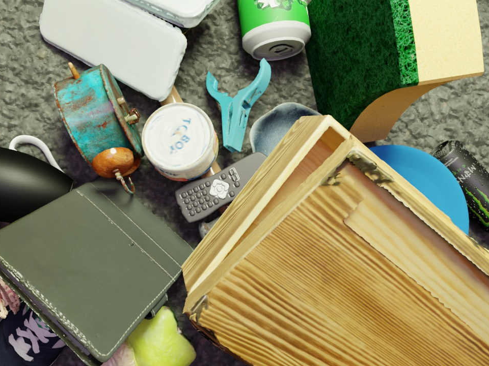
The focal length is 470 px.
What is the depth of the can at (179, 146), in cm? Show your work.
Edge pixels: (179, 102), (179, 181)
True size across the view ~ 9.3 cm
Size in the image = 181 - 102 = 79 px
Distance from the camera = focal length * true size / size in the image = 470 * 9.3 / 79 = 55.3 cm
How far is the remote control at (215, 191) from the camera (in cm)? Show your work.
Edge pixels: (177, 202), (266, 157)
True size across the view ~ 12.0 cm
Size in the image = sqrt((266 - 177)**2 + (202 - 157)**2) = 100 px
Distance from the camera = focal length * true size / size in the image = 470 * 12.0 / 100 = 56.4 cm
